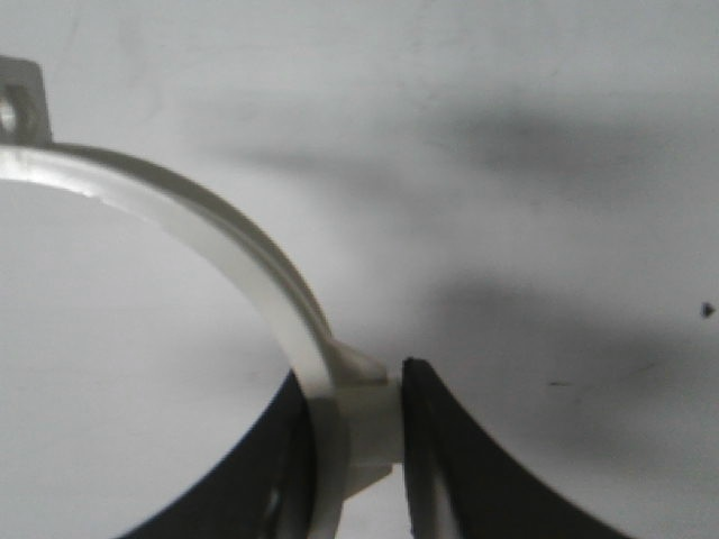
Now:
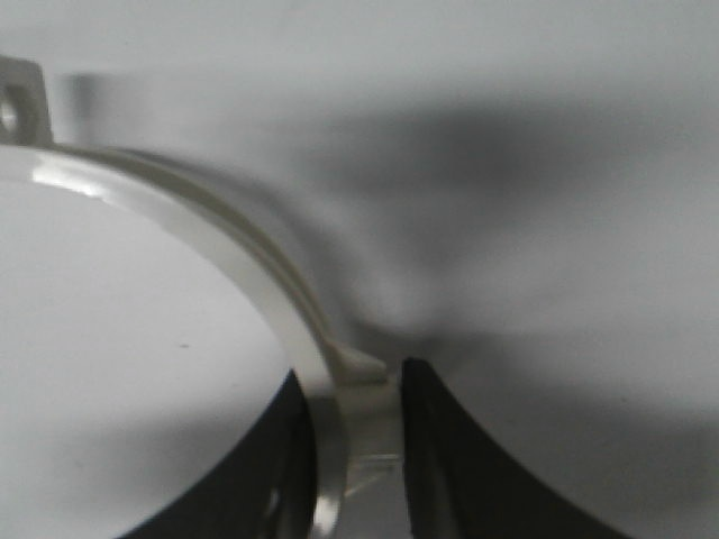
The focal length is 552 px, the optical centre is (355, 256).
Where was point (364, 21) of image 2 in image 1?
out of view
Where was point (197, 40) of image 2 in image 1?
out of view
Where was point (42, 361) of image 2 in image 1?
out of view
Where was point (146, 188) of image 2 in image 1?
moved
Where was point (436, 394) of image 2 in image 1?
on the gripper
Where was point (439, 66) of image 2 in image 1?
out of view
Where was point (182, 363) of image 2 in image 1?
out of view
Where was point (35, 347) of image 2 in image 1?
out of view
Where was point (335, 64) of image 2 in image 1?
out of view
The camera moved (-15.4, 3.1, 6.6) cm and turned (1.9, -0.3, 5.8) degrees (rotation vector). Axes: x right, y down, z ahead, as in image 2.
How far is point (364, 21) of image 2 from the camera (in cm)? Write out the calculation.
Match in image 1: out of view, so can't triangulate
Depth: about 12.3 cm
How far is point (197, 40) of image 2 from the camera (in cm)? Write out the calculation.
Match in image 1: out of view, so can't triangulate
Depth: about 12.4 cm
